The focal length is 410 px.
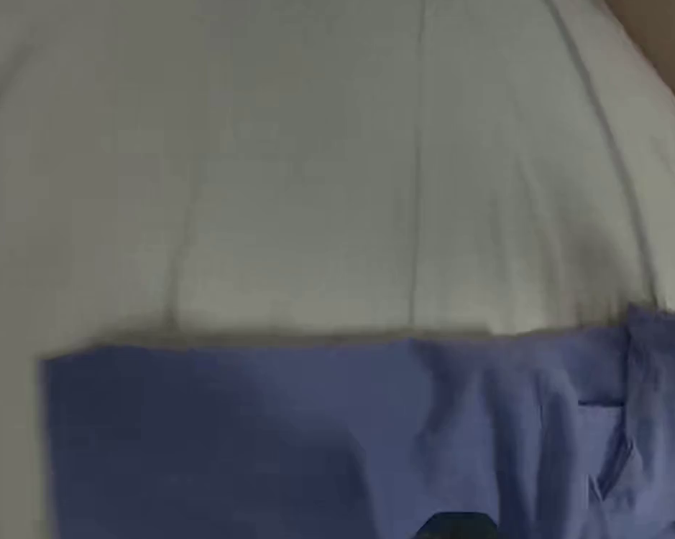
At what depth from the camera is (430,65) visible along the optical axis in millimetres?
292

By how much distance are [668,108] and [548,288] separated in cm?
57.1

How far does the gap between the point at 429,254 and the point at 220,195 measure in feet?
0.35

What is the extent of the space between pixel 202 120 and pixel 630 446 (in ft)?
0.96

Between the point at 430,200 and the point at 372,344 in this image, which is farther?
the point at 430,200

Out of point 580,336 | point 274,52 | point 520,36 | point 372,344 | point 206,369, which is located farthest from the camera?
point 520,36

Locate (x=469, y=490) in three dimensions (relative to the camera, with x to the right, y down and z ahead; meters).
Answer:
(0.052, 0.094, 0.149)

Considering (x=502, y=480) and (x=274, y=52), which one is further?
(x=274, y=52)

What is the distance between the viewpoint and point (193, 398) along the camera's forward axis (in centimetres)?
14.4

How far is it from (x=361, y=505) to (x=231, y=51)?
26.3 centimetres

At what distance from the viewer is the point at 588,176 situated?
0.29m

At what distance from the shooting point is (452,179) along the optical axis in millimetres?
238

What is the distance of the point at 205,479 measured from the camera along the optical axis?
13.2 cm

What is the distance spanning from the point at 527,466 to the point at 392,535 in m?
0.07

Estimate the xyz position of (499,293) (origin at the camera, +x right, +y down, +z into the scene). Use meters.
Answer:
(0.087, 0.012, 0.208)

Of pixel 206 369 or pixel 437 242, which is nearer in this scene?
pixel 206 369

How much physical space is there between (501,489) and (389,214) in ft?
0.48

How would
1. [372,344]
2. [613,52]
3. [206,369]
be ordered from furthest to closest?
[613,52] → [372,344] → [206,369]

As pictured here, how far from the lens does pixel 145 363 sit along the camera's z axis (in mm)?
146

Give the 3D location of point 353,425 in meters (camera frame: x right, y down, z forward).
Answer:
(0.004, 0.060, 0.153)

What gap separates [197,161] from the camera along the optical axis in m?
0.20

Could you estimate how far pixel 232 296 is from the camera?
0.17 meters

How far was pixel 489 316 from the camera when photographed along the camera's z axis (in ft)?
0.65
